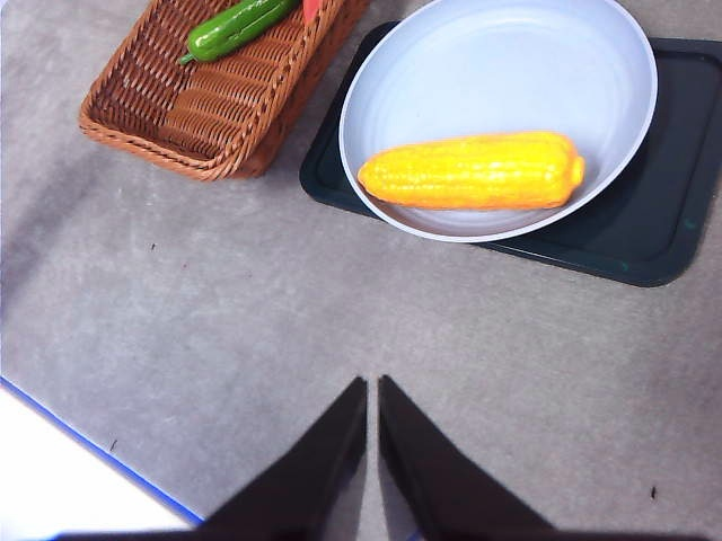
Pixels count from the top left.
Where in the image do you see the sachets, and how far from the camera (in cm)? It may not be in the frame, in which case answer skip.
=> skip
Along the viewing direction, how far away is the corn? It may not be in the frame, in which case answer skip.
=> approx. 30 centimetres
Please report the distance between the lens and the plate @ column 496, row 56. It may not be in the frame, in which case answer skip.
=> approx. 37 centimetres
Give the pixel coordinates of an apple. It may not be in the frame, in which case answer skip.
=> skip
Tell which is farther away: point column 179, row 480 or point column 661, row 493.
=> point column 179, row 480
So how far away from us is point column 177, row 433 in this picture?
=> approx. 36 centimetres
